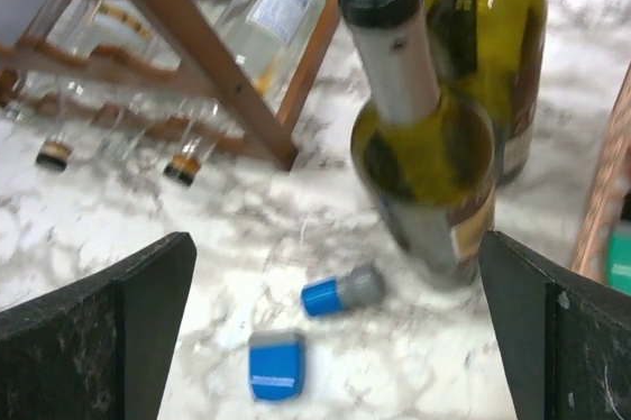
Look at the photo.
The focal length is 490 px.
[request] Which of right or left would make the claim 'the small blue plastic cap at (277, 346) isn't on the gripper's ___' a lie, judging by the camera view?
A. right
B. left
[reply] B
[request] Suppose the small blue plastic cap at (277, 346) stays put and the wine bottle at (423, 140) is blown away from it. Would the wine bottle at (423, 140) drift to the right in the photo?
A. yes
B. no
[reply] A
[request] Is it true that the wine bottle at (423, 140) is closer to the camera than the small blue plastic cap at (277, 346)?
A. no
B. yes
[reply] B
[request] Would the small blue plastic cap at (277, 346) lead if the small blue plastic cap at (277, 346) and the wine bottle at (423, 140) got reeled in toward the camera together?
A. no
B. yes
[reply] A
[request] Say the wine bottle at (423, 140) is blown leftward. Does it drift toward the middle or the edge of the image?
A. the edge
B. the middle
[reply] B
